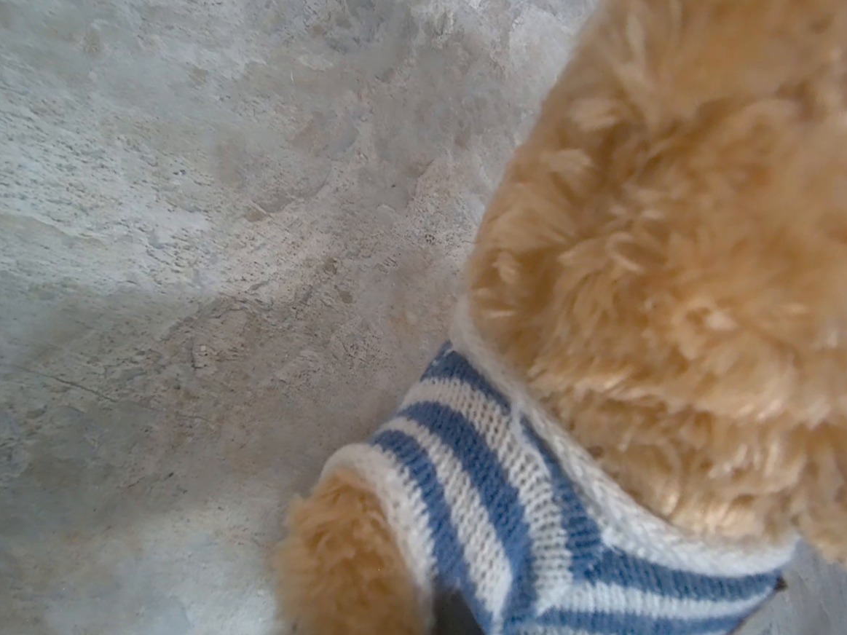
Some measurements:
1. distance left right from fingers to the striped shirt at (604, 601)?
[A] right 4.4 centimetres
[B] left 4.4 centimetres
[A]
